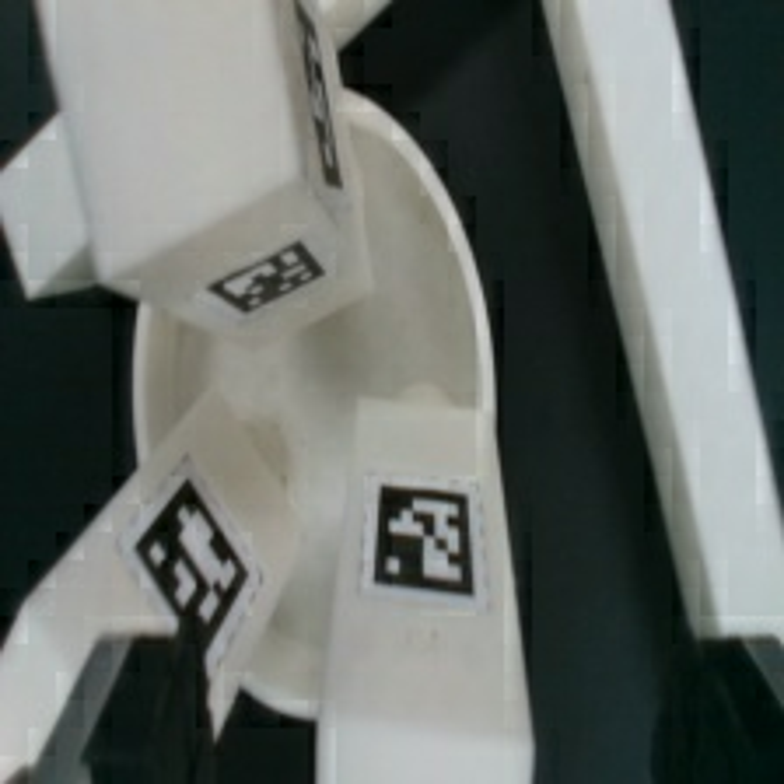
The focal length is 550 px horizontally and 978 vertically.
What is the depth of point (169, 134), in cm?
8.5
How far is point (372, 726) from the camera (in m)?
0.089
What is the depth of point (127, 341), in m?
0.185
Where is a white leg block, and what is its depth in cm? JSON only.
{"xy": [425, 680], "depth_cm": 9.4}
